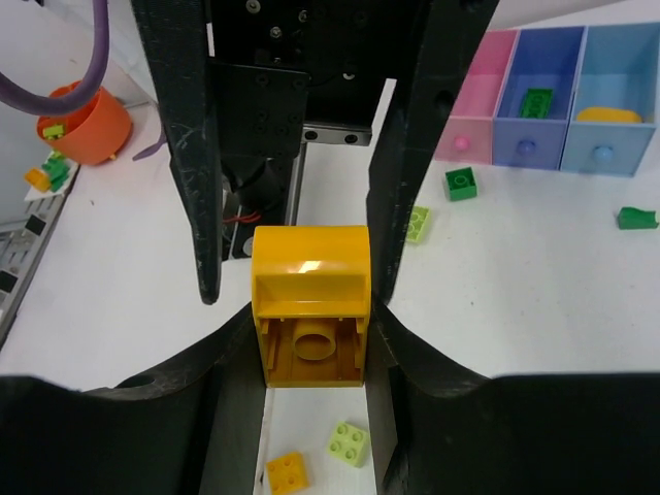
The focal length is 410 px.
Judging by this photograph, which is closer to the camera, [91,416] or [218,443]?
[91,416]

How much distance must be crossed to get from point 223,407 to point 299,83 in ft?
0.41

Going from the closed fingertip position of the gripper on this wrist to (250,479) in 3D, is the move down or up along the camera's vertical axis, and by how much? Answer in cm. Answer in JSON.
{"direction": "down", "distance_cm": 3.8}

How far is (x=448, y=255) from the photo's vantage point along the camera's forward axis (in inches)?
18.23

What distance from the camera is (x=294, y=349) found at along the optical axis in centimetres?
12.3

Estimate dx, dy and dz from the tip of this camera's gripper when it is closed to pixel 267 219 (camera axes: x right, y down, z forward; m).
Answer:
(-0.085, -0.063, 0.421)

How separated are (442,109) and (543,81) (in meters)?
0.50

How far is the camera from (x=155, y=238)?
2.081ft

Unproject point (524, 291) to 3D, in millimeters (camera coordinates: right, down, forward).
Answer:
(197, 42, 415)

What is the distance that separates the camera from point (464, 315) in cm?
42.2

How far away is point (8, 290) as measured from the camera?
26.58 inches

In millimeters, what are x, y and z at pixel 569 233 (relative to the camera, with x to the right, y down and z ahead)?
(253, -18, 431)

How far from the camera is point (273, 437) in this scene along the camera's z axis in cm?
41.8

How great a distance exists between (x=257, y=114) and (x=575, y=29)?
1.640ft

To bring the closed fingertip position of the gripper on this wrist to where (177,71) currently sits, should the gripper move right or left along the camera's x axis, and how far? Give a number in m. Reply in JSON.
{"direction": "left", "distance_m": 0.043}

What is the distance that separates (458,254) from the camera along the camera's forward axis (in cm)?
46.0

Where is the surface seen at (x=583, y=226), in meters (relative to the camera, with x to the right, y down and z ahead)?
(0.268, -0.026, 0.430)

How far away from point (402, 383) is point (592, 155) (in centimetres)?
46.8

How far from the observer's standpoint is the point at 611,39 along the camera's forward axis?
481 mm

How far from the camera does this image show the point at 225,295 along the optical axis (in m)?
0.53

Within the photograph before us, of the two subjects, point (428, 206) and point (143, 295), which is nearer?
point (428, 206)

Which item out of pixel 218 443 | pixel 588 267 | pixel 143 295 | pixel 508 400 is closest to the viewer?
pixel 508 400

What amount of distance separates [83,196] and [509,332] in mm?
760

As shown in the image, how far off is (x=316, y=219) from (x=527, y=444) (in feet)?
1.72

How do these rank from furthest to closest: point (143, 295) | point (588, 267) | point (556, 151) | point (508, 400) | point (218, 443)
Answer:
point (143, 295) > point (556, 151) > point (588, 267) > point (218, 443) > point (508, 400)

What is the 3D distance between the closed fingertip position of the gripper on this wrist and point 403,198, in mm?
50

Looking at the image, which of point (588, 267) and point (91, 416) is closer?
point (91, 416)
